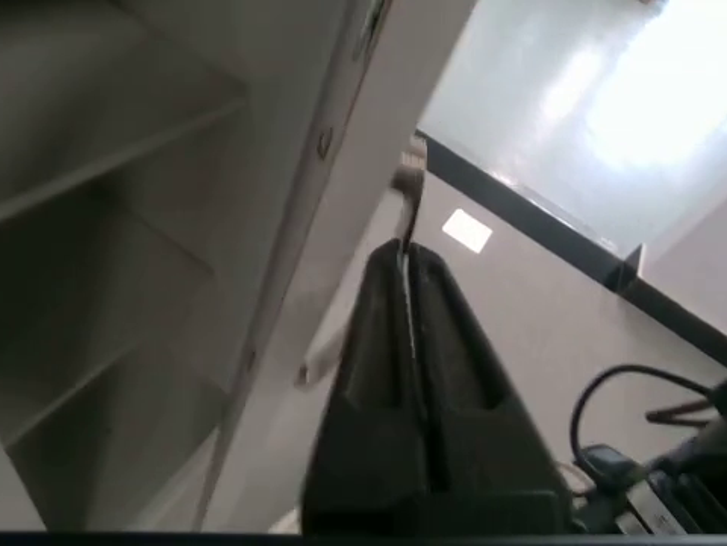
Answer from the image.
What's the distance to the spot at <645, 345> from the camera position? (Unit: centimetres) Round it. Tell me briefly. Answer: About 115 centimeters from the camera.
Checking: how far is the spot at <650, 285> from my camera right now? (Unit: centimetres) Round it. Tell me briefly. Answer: Around 114 centimeters.
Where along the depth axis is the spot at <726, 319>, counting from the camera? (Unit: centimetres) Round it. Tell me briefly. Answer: I'd estimate 108 centimeters.
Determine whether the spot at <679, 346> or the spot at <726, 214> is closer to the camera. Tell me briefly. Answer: Closer: the spot at <726, 214>
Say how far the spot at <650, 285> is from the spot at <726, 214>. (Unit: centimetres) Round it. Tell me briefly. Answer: Roughly 22 centimeters.
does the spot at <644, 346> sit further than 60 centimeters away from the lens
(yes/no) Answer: yes
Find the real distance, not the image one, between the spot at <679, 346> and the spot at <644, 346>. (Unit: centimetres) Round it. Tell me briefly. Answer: The distance is about 9 centimeters.
